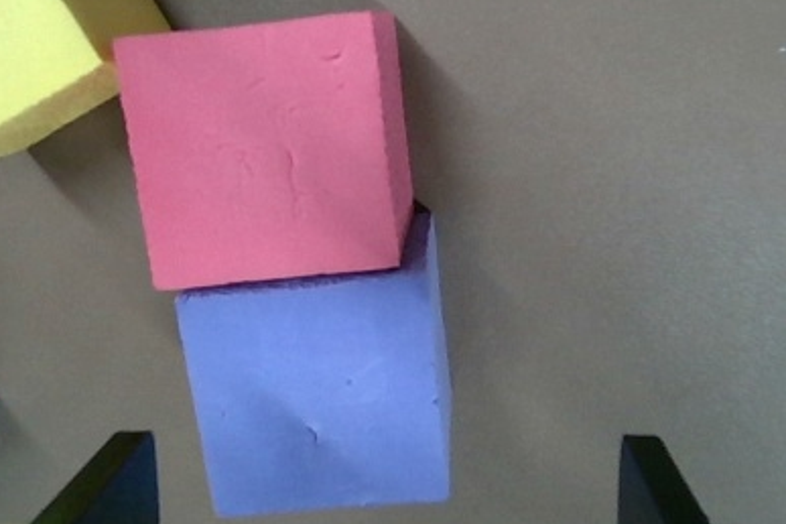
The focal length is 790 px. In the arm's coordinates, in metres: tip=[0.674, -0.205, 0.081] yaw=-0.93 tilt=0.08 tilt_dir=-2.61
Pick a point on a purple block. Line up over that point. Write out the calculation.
Purple block: at (321, 386)
Going straight down, the gripper lands at: (395, 418)
Error right in the picture ~ -0.018 m
Error up in the picture ~ 0.008 m
Picture right, in the arm's axes = (cos(yaw), sin(yaw)) = (cos(-0.93), sin(-0.93)) = (0.598, -0.802)
Picture up, in the arm's axes = (-sin(yaw), cos(yaw)) = (0.802, 0.598)
Move = error right * picture right + error up * picture up = -0.018 * (0.598, -0.802) + 0.008 * (0.802, 0.598) = (-0.004, 0.019) m
Goal = tip + move = (0.674, -0.205) + (-0.004, 0.019) = (0.670, -0.186) m
Length of the move = sqrt((-0.004)**2 + 0.019**2) = 0.019 m
Already lined up (within 0.02 m)? 0.019 < 0.02, so yes
